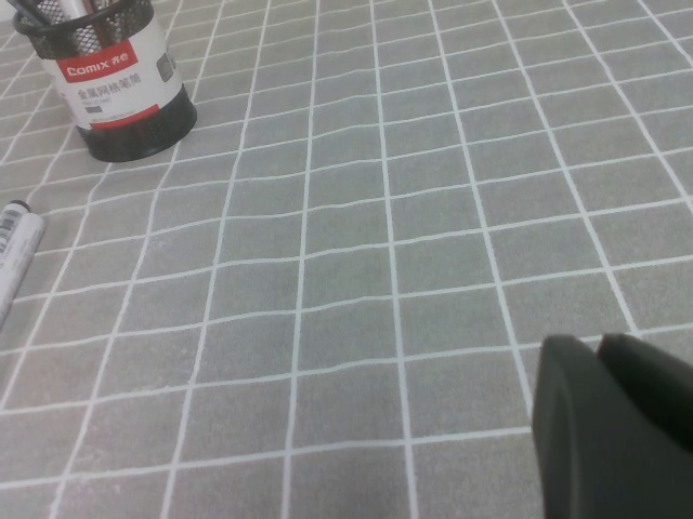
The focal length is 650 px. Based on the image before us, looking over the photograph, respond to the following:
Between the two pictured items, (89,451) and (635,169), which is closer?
(89,451)

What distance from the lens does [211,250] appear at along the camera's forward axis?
0.36m

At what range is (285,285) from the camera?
0.33m

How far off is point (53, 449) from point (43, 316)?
0.09 m

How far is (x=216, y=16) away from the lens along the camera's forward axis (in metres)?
0.60

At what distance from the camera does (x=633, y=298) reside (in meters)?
0.28

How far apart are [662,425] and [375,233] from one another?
0.26m

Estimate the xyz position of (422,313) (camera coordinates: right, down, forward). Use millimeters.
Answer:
(39, 21, 297)

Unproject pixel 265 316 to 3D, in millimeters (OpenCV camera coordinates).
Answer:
(-35, 24, 316)

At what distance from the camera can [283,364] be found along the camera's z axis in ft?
0.96

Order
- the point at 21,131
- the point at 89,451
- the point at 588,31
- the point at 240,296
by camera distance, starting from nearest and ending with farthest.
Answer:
the point at 89,451 < the point at 240,296 < the point at 588,31 < the point at 21,131

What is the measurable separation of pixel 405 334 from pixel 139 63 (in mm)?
253

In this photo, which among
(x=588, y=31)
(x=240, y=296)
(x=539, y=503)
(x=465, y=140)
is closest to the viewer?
(x=539, y=503)

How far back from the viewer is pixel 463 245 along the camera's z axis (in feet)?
1.06

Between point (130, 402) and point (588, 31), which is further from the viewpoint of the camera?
point (588, 31)

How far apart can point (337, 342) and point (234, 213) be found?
12.3cm

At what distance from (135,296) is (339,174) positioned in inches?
5.31

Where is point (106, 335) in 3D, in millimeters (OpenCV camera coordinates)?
(-116, 35, 330)

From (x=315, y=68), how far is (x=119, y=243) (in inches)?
8.08

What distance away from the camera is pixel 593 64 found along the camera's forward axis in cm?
41.8

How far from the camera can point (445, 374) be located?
0.27m

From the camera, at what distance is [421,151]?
1.269 feet

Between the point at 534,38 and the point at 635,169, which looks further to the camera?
the point at 534,38
